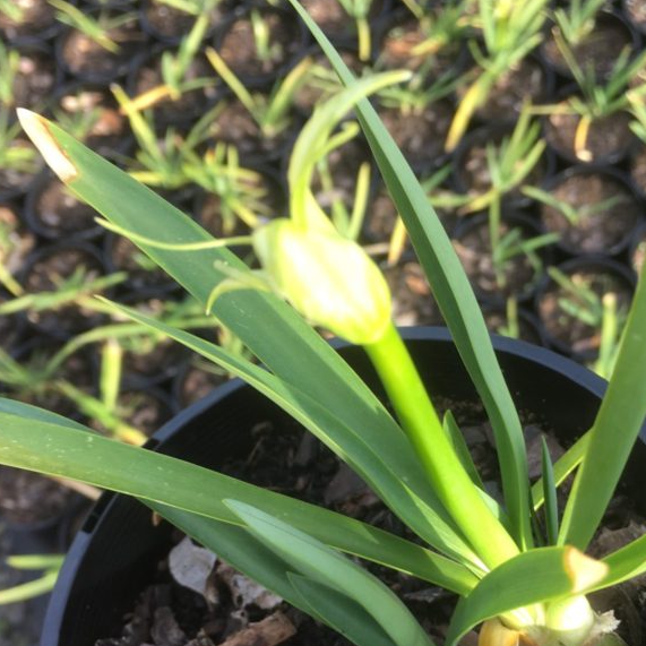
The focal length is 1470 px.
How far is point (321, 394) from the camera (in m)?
0.291
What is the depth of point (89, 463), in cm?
27.5
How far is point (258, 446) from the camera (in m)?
0.380
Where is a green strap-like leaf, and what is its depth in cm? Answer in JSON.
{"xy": [445, 290], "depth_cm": 28.4}
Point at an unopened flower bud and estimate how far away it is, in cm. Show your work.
Position in the image: (326, 280)
Edges: (261, 227), (386, 327)
Size in the image = √((386 − 261)² + (327 − 227)²) = 160 px
Actual size ≈ 2.4 cm
Depth = focal length × actual size / size in the image = 1470 × 2.4 / 160 = 22.1 cm
